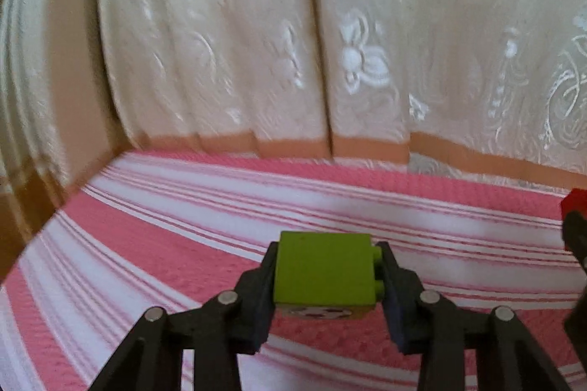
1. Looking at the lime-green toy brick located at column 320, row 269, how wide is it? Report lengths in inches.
1.5 inches
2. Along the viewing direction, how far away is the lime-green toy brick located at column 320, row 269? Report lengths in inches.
3.7 inches
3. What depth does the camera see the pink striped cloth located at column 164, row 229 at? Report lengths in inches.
8.6 inches
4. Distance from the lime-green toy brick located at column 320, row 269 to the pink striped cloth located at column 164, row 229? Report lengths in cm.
20.5 centimeters
